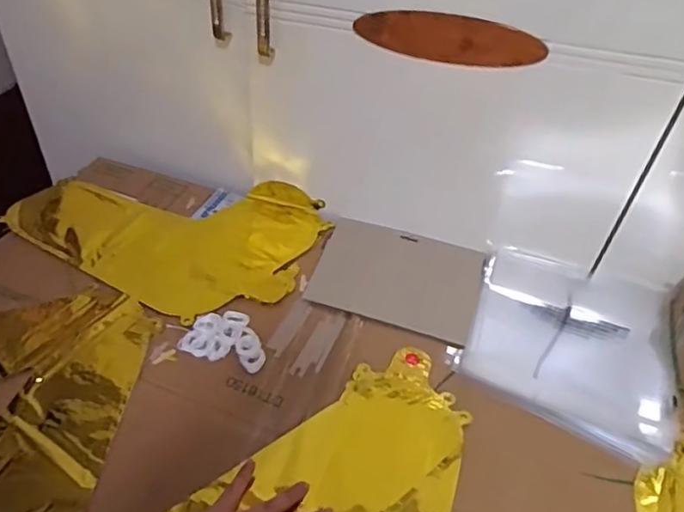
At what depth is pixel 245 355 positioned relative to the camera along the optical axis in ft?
2.04

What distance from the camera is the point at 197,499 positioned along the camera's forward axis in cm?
51.1

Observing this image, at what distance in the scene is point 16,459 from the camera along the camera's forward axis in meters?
0.52

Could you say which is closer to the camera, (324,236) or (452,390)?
(452,390)

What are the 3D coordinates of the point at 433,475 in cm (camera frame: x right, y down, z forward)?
(8.3, 20.2, 54.1)

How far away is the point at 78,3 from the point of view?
90.9 centimetres

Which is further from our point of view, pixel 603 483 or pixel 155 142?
pixel 155 142

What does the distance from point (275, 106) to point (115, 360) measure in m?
0.37

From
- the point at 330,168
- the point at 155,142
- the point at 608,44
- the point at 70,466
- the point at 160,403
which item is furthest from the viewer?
the point at 155,142

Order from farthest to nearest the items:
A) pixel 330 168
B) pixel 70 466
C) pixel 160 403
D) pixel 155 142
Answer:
pixel 155 142 > pixel 330 168 > pixel 160 403 > pixel 70 466

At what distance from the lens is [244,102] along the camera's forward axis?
29.55 inches

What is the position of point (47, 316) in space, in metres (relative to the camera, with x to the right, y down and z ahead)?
(-0.347, 0.072, 0.647)

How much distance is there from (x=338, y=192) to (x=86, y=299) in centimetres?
35.9

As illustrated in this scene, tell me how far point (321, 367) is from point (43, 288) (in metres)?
0.37

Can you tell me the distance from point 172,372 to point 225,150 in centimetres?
43.5

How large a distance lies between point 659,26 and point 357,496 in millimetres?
576

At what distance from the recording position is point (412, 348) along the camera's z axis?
25.59 inches

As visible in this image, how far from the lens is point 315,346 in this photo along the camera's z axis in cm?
64.2

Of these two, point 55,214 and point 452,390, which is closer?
point 452,390

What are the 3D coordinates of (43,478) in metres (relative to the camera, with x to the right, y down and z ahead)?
(-0.274, 0.205, 0.506)

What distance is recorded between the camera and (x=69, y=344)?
2.018ft

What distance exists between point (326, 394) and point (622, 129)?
18.24 inches

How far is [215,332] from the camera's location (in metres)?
0.63
